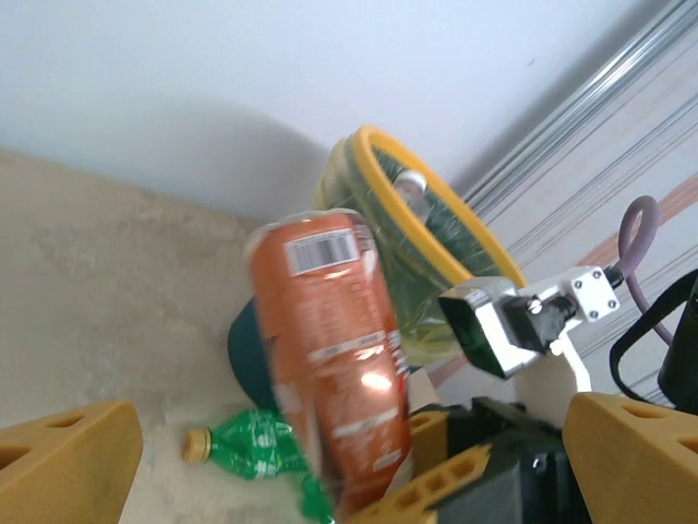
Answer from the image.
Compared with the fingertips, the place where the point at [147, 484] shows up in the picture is lower.
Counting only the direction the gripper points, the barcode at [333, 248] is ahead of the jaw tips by 8.9 centimetres.
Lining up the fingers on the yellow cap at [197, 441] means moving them 14.1 centimetres left and 25.7 centimetres down.
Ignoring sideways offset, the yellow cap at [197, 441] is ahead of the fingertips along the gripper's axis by 21.2 centimetres.
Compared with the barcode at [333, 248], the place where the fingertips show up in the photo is lower.
